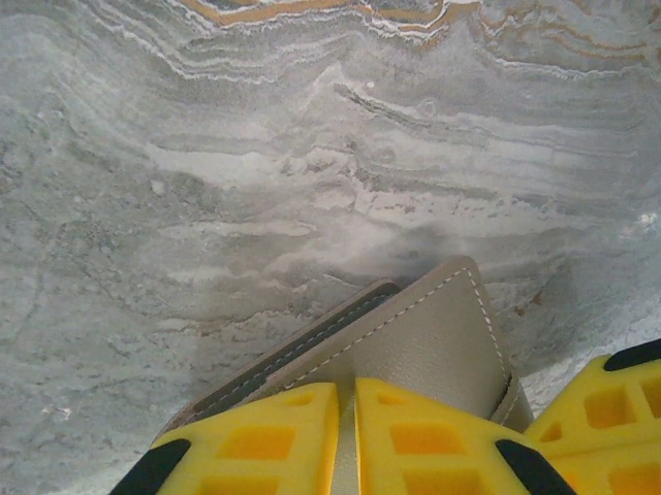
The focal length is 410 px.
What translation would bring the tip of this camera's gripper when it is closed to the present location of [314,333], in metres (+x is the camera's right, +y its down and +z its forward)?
(-0.007, -0.013, 0.009)

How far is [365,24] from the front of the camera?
92 mm

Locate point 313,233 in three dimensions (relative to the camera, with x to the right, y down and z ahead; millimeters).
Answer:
(-5, -4, 98)

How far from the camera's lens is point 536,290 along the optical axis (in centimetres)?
12.9

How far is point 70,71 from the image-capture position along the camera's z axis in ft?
0.244

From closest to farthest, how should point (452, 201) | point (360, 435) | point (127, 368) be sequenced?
point (360, 435), point (127, 368), point (452, 201)

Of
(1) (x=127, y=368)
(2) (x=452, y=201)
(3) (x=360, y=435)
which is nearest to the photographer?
(3) (x=360, y=435)

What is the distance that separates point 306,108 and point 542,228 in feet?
0.270

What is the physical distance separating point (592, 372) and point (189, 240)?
10.7cm

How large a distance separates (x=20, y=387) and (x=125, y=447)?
1.02 inches

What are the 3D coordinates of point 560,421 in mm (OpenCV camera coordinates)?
(56, 44, 101)

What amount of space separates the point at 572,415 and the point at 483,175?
66 millimetres

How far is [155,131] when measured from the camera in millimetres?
81

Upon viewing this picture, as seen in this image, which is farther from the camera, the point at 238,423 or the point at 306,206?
the point at 306,206

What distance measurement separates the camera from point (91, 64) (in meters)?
0.075

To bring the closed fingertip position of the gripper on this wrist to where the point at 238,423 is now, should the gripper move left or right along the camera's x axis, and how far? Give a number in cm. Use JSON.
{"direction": "left", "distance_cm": 1.8}

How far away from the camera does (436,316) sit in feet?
0.325

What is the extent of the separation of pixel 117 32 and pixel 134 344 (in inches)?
2.50

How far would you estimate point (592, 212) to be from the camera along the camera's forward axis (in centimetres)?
13.1

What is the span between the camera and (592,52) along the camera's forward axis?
0.386ft

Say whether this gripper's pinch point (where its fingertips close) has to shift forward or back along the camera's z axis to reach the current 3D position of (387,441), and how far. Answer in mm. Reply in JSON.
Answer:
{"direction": "back", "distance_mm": 30}

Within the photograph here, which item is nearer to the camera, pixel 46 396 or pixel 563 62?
pixel 46 396

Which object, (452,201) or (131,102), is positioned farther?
(452,201)

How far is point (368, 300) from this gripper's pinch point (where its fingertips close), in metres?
0.026

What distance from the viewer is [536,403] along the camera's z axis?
5.55 inches

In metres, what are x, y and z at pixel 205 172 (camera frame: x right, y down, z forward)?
(-0.028, -0.016, 0.086)
